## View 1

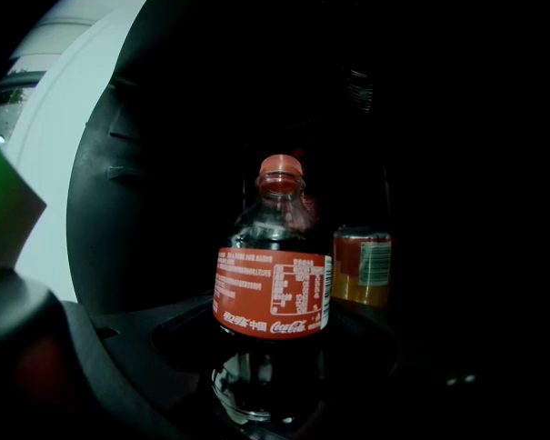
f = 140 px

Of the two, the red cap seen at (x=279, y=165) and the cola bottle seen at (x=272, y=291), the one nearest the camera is the cola bottle.
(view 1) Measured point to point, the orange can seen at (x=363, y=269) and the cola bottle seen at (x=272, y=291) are 0.082 m apart.
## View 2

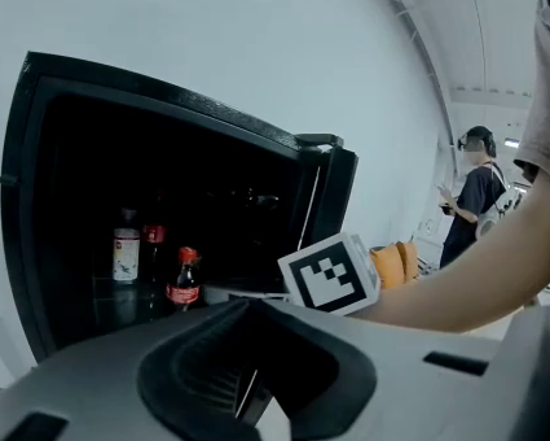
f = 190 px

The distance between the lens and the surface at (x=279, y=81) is 0.635 m.
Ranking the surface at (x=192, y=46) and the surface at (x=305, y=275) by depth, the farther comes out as the surface at (x=192, y=46).
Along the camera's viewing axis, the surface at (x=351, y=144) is 1.032 m out.
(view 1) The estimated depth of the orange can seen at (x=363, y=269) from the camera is 0.095 m.
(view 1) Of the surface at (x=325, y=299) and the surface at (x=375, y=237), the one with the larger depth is the surface at (x=375, y=237).
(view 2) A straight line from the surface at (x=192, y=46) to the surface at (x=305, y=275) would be 0.651 m long.
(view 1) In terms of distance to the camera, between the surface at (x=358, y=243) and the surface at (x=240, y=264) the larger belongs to the surface at (x=358, y=243).
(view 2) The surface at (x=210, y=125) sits 0.178 m from the camera.
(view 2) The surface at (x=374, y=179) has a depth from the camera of 1.310 m.
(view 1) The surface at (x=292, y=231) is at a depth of 0.068 m.
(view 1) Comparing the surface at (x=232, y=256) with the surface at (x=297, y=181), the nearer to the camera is the surface at (x=232, y=256).
